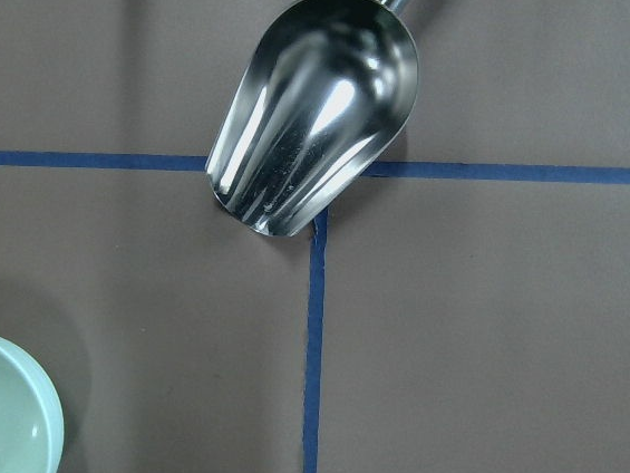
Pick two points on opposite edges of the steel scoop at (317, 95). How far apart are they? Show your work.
Actual size ≈ 9.6 cm
Endpoints: (249, 63), (397, 134)
Size in the image = sqrt((397 - 249)^2 + (134 - 63)^2) = 164 px
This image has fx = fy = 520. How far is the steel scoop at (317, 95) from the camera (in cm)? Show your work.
Distance from the camera = focal length * actual size / size in the image = 520 * 9.6 / 164 = 30.4 cm
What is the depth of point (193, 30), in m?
0.343
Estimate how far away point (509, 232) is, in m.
0.321
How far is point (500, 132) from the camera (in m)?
0.323
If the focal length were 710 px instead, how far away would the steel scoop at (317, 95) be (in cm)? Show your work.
Distance from the camera = focal length * actual size / size in the image = 710 * 9.6 / 164 = 41.6 cm
